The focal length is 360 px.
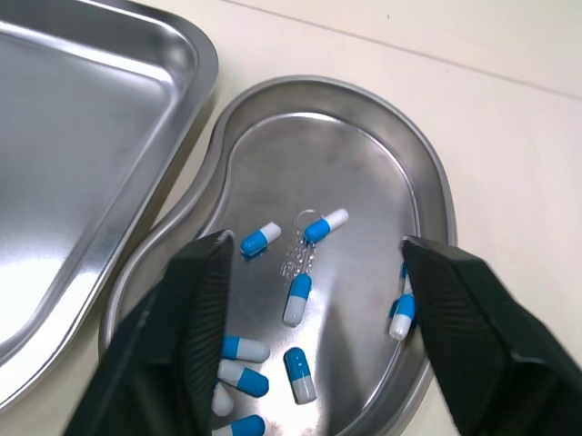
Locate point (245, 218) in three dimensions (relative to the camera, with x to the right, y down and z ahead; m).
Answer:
(-0.021, -0.001, 0.161)

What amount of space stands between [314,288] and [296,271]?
0.01 m

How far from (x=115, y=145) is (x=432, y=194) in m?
0.16

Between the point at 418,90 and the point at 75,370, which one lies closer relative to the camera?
the point at 75,370

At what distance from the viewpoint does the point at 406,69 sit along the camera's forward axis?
0.765 ft

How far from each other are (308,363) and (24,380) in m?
0.09

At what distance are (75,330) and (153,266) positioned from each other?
0.03 m

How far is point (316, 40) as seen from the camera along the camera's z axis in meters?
0.24

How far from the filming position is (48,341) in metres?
0.11

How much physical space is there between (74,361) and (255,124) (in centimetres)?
12.8

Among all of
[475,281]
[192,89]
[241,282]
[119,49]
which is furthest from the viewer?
[119,49]

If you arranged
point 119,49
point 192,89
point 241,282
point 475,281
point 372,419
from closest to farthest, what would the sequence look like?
point 475,281
point 372,419
point 241,282
point 192,89
point 119,49

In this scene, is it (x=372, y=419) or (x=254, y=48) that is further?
(x=254, y=48)

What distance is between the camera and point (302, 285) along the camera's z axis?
0.15 metres

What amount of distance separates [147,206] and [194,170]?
39 mm

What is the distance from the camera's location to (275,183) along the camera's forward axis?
0.17m

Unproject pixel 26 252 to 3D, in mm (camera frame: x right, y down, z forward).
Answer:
(-108, 13, 143)

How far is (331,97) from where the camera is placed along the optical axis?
19.6cm

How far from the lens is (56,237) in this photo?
5.81 inches

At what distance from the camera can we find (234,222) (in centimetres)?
15.9

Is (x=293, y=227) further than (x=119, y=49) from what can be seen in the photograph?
No

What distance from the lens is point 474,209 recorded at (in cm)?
18.0

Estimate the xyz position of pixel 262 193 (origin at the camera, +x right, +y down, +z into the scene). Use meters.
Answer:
(-0.014, -0.013, 0.169)
